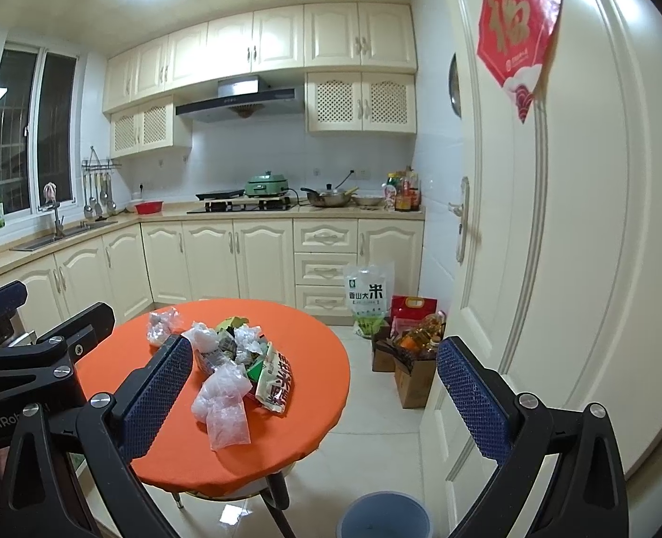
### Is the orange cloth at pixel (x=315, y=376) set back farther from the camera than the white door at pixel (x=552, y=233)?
Yes

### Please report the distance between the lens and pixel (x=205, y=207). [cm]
203 centimeters

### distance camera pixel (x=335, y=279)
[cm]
192 centimeters

